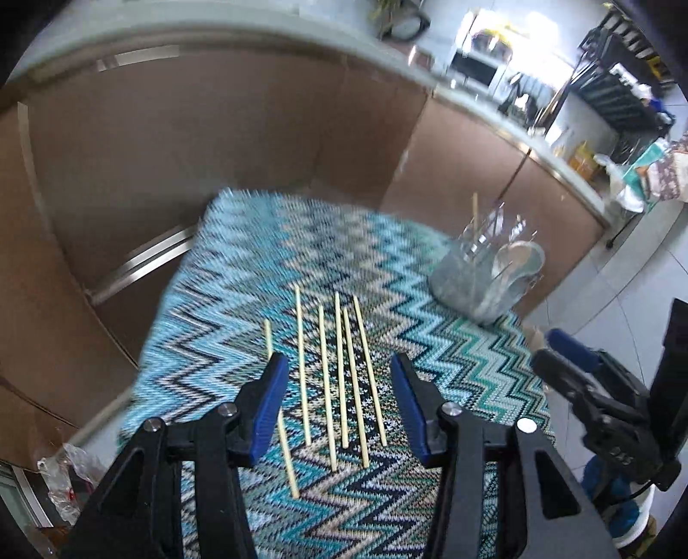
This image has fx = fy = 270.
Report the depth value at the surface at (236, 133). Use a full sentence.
The camera depth at the surface at (236, 133) is 34.8 cm.

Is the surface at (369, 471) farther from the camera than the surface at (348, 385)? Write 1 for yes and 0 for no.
0

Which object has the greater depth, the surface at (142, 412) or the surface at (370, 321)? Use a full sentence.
Between the surface at (370, 321) and the surface at (142, 412), the one that lies farther from the camera is the surface at (370, 321).

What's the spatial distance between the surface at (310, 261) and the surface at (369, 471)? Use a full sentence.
The distance of the surface at (310, 261) from the surface at (369, 471) is about 28.1 cm.

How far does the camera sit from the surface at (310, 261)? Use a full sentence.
The image puts the surface at (310, 261) at a depth of 37.4 cm.

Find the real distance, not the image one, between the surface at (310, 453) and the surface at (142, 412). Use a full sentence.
The actual distance between the surface at (310, 453) and the surface at (142, 412) is close to 17.2 cm.

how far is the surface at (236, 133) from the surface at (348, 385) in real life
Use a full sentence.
The actual distance between the surface at (348, 385) and the surface at (236, 133) is close to 40.4 cm.

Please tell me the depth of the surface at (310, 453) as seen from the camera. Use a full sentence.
The image puts the surface at (310, 453) at a depth of 21.6 cm.

